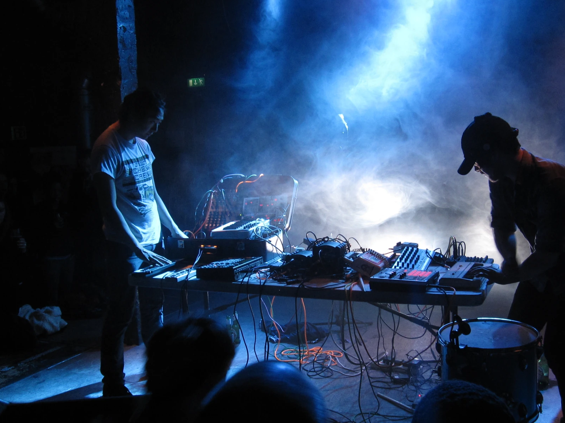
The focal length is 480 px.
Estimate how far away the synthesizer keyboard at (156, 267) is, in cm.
333.0
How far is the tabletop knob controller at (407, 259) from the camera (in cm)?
306.1
